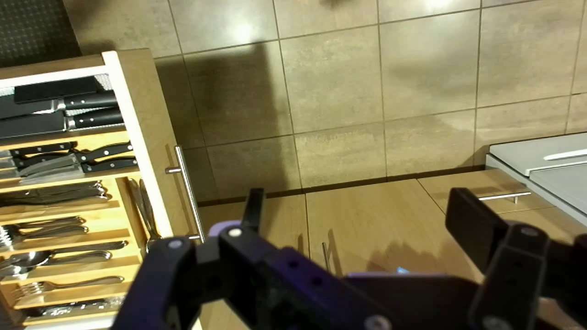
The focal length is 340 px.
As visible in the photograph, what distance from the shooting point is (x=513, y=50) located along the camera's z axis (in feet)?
3.919

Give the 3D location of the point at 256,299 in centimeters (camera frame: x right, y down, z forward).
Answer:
(-1.1, 3.9, 9.9)

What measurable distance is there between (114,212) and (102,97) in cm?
20.7

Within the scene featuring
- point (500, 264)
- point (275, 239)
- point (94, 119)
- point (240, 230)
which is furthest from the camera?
point (275, 239)

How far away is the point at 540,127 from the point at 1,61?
2013 mm

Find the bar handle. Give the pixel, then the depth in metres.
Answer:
[189, 192], 0.553 metres

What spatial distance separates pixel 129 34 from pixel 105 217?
2.732 feet

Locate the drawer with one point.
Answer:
(153, 114)

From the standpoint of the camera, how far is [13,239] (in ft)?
1.980

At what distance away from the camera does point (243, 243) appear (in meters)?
0.109

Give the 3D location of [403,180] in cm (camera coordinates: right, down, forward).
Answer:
(44.0, 6.0, 137.7)

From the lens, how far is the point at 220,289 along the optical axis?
11.6 centimetres

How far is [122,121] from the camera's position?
0.563 metres

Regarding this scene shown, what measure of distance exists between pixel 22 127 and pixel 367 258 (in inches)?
30.56

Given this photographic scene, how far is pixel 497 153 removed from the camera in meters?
1.258

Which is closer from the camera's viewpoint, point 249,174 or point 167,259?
point 167,259

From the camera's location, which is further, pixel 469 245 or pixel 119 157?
pixel 119 157

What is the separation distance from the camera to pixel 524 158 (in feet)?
3.873

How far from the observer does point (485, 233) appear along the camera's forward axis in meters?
0.130
